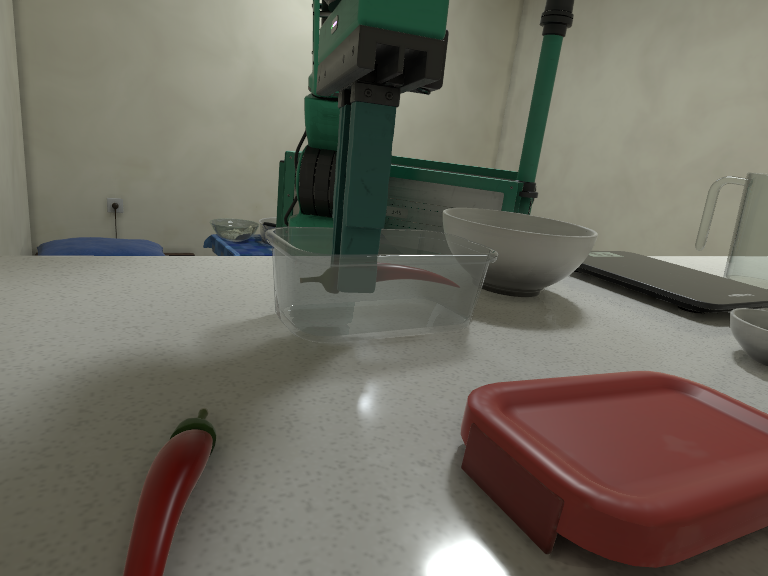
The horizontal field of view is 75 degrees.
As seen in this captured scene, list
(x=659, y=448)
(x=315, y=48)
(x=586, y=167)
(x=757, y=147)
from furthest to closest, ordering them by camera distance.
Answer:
(x=586, y=167) → (x=757, y=147) → (x=315, y=48) → (x=659, y=448)

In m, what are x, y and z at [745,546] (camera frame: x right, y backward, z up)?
(0.134, -0.188, -0.096)

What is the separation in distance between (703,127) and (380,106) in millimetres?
3012

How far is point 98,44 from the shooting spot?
2687 millimetres

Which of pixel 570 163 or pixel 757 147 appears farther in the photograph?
pixel 570 163

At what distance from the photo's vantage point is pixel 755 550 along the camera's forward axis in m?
0.186

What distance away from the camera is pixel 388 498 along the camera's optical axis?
19.0cm

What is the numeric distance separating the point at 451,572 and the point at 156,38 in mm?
3285

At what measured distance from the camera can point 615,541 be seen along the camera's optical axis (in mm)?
159

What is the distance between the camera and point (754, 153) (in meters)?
2.468

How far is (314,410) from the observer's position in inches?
9.60

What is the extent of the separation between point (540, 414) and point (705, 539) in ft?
0.237

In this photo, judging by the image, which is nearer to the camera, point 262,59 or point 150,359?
point 150,359

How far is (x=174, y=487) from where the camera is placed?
154 mm

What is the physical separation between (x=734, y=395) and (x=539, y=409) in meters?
0.179

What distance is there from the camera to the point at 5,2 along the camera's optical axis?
2306 mm

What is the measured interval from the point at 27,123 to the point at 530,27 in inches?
131.21

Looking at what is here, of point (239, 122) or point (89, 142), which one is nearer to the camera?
point (89, 142)

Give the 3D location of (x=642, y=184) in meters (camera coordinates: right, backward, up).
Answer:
(1.534, -2.992, 0.614)

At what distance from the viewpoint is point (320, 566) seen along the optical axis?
0.156 metres

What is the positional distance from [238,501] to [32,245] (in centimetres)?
327.9

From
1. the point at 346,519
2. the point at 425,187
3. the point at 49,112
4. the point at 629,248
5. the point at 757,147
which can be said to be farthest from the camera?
the point at 629,248

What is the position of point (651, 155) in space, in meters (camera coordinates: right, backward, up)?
(1.558, -2.937, 0.772)
